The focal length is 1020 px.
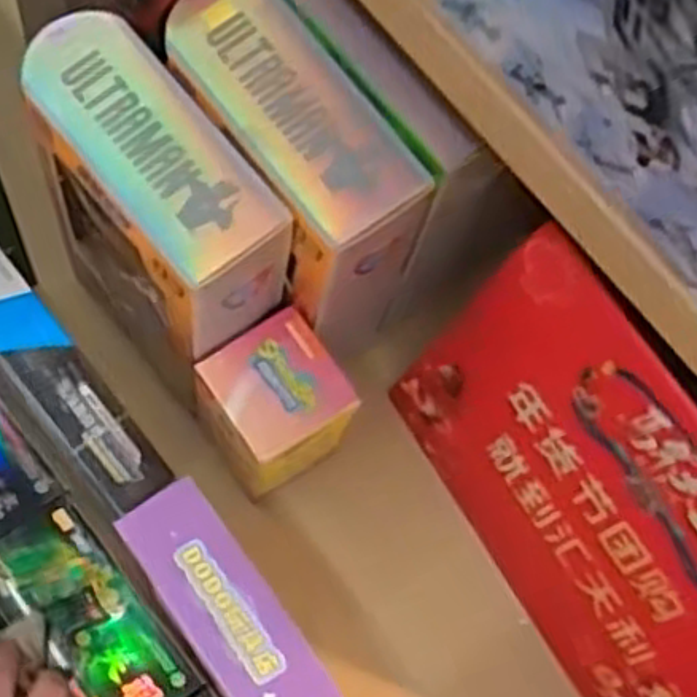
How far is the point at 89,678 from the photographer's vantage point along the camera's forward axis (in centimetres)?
58.3

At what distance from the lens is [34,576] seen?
1.964 ft

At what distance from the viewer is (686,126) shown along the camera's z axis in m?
0.348

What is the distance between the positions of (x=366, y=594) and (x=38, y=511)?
0.751 ft

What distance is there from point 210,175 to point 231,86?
0.169 feet

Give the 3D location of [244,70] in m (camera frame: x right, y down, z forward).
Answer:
(-0.057, -0.139, 0.555)

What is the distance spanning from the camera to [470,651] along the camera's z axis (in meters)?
0.677

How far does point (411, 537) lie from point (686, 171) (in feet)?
1.297

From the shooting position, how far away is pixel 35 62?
0.535 m

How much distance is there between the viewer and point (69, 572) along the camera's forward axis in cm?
60.4

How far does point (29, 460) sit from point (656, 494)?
37.0cm

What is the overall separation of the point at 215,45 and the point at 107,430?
0.210 m

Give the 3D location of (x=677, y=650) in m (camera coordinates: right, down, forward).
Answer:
(0.183, 0.172, 0.593)

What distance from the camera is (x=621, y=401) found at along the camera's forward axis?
1.878ft

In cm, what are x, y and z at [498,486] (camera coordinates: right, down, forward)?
(9.3, 9.0, 66.6)

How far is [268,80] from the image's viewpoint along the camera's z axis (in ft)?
1.821

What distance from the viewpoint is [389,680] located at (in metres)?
0.667

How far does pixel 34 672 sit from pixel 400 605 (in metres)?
0.253
